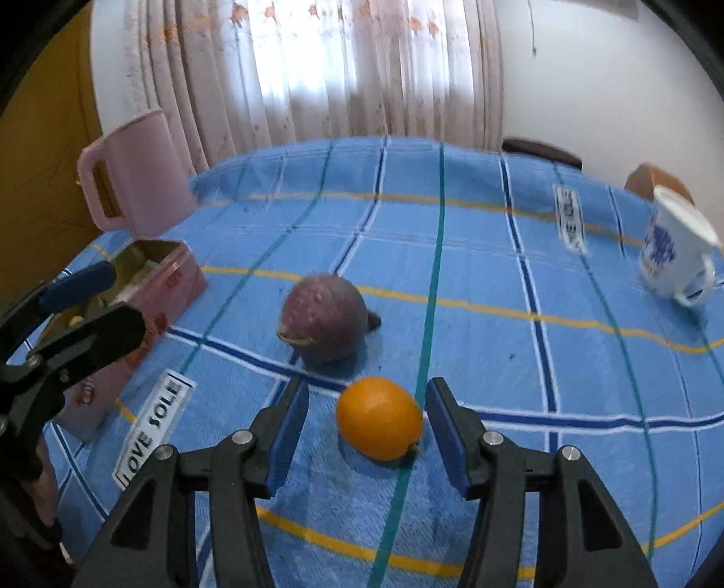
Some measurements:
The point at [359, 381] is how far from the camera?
Roughly 11.7cm.
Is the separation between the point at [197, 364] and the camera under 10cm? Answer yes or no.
No.
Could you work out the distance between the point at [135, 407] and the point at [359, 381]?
Roughly 16.8cm.
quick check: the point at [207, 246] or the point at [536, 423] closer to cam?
The point at [536, 423].
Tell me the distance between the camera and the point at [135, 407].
Roughly 14.0cm.
